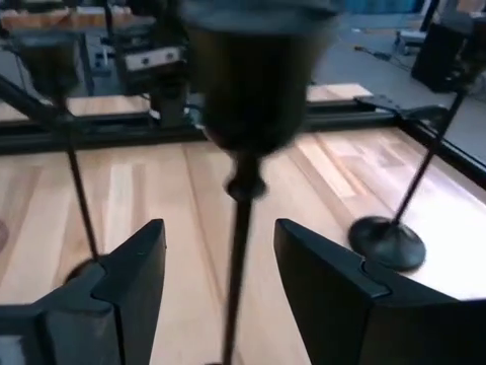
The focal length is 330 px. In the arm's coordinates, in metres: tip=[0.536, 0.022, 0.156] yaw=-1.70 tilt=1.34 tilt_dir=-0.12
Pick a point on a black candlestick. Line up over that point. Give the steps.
Black candlestick: pixel (243, 121)
Going straight down, the gripper lands at: (226, 324)
Gap right in the picture ~ 0.001 m
Gap up in the picture ~ -0.017 m (as if seen from straight overhead; perspective puts the point's pixel above the landing spot)
Picture right, in the arm's axes = (cos(yaw), sin(yaw)) = (cos(-1.70), sin(-1.70)) = (-0.129, -0.992)
Picture up, in the arm's axes = (-sin(yaw), cos(yaw)) = (0.992, -0.129)
Move = gap right * picture right + gap up * picture up = 0.001 * (-0.129, -0.992) + (-0.017) * (0.992, -0.129) = (-0.017, 0.001) m
New position = tip + move = (0.536, 0.022) + (-0.017, 0.001) = (0.519, 0.023) m
Length of the move = sqrt((-0.017)**2 + 0.001**2) = 0.017 m
Already lined up (within 0.02 m)? 0.017 < 0.02, so yes
